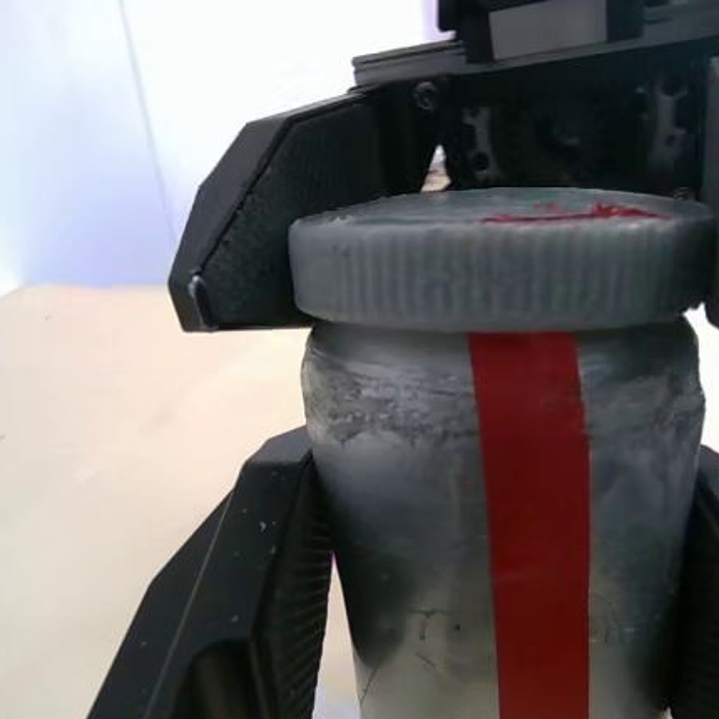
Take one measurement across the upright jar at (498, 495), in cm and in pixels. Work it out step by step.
Real size ≈ 4.0 cm
Opposite edges: (326, 495), (691, 495)
Apparent size = 691 − 326 = 365 px
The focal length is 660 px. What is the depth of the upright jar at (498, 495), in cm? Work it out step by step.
Depth = focal length × real size / apparent size = 660 × 4.0 / 365 = 7.2 cm
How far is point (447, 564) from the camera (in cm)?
6.8
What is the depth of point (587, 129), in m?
0.116
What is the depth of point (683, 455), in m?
0.067
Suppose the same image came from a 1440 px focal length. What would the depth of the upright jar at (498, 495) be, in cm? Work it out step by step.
Depth = focal length × real size / apparent size = 1440 × 4.0 / 365 = 15.8 cm
